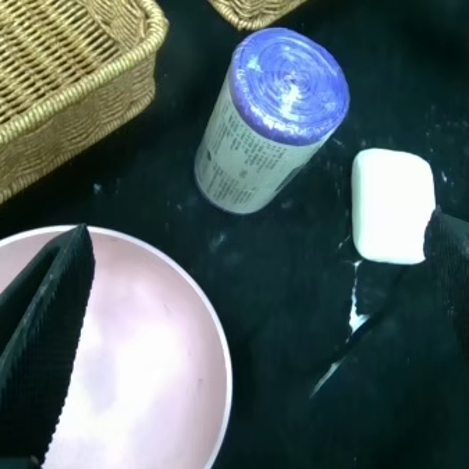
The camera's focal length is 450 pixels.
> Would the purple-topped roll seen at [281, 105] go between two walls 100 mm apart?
Yes.
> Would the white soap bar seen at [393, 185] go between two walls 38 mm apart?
No.
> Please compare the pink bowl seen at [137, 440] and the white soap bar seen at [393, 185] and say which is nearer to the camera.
The pink bowl is closer to the camera.
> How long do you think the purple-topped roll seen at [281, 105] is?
I make the purple-topped roll seen at [281, 105] about 118 mm.
